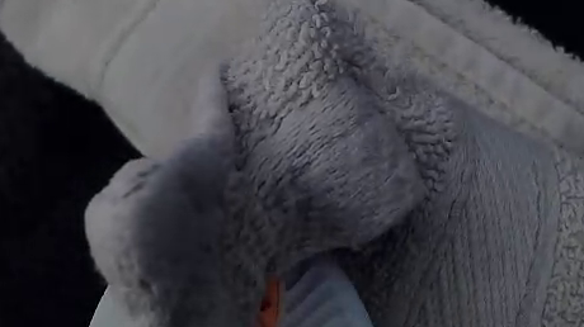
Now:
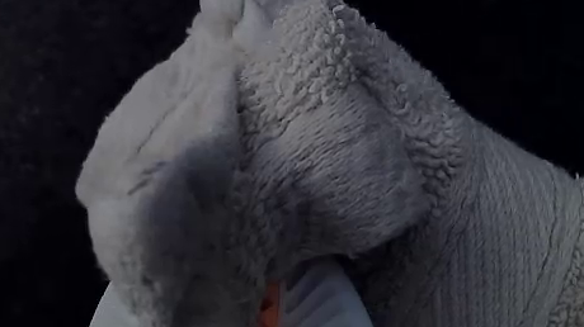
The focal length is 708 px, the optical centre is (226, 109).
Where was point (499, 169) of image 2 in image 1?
moved
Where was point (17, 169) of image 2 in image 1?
out of view
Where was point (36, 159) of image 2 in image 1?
out of view
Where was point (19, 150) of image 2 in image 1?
out of view
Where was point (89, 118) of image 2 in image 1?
out of view
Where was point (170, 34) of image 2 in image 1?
out of view
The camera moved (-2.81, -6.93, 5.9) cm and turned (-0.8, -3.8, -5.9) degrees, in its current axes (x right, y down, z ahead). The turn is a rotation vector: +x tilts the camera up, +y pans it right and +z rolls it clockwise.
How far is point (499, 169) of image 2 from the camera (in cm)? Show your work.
In image 1: it moved, so can't triangulate
Estimated depth ≈ 13.5 cm
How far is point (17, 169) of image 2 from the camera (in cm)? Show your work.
In image 1: out of view, so can't triangulate
Estimated depth ≈ 26.2 cm
